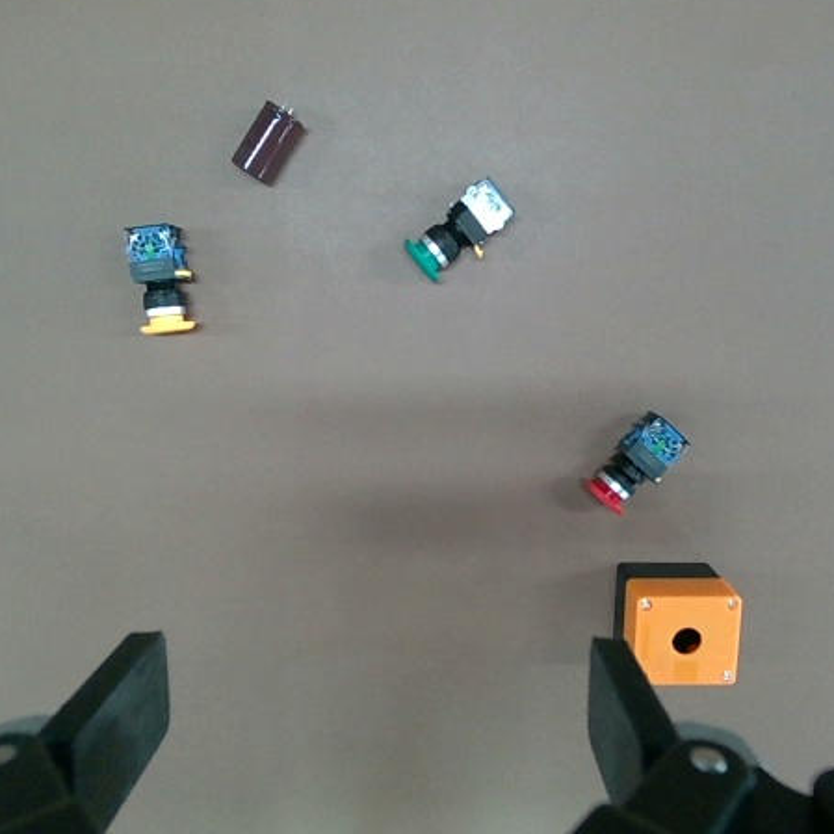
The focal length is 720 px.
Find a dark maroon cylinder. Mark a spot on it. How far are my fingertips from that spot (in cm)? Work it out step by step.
Where the fingertips would meet: at (384, 652), depth ≈ 16.4 cm
Dark maroon cylinder: at (264, 151), depth ≈ 51.1 cm
Ahead = object depth - fingertip depth = 51.1 - 16.4 = 34.7 cm
Right of the fingertips ≈ -10.8 cm
Down from the fingertips ≈ -23.1 cm
Total distance = sqrt(ahead^2 + right^2 + down^2) = sqrt(34.7^2 + (-10.8)^2 + (-23.1)^2) = 43.1 cm
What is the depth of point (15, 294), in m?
0.552
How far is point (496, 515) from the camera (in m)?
0.578
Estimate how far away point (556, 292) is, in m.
0.547
